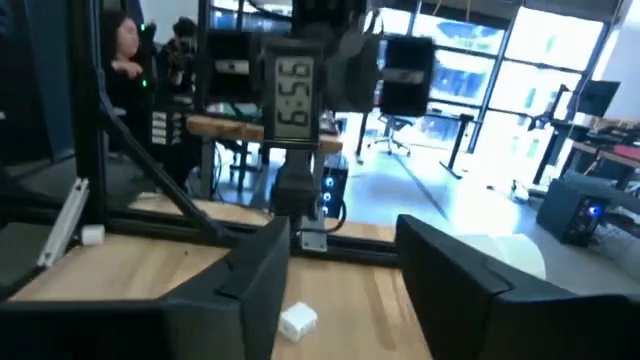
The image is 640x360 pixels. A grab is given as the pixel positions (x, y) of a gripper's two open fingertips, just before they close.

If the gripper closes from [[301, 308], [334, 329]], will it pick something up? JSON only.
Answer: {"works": false, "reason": "slips"}

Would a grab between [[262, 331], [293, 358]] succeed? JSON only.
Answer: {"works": false, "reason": "misses"}

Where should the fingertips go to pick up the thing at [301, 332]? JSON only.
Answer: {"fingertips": [[283, 315], [313, 338]]}

